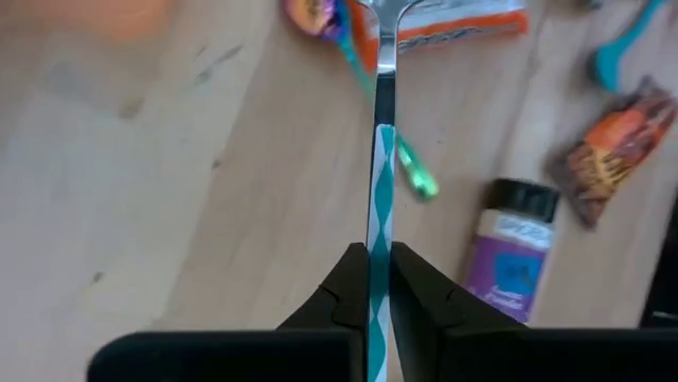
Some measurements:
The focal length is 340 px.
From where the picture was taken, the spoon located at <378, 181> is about 9.5 centimeters away.
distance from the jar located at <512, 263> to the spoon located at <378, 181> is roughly 16.8 centimeters
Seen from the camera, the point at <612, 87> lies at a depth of 28.0 centimeters.
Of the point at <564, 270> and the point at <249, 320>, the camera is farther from the point at <564, 270>.
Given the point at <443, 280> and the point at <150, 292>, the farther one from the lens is the point at <150, 292>.
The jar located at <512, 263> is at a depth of 22.1 centimeters.
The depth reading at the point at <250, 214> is 20.4 centimeters.
